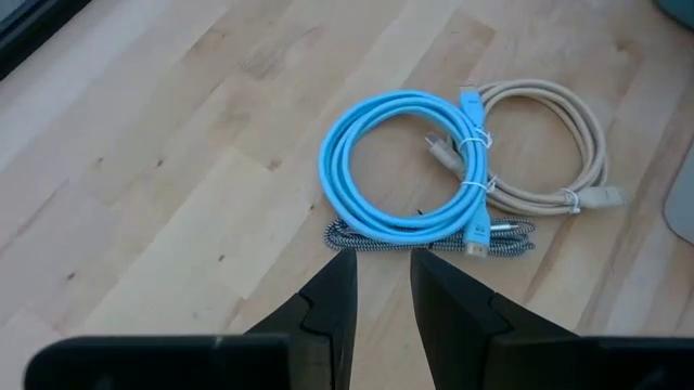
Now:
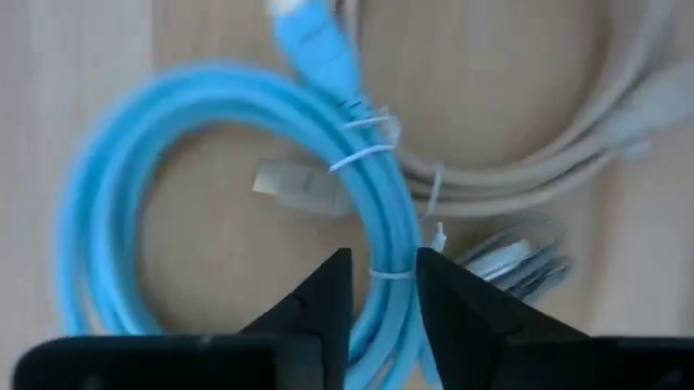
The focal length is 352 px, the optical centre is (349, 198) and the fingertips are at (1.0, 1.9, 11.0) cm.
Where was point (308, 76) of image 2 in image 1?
[465, 111]
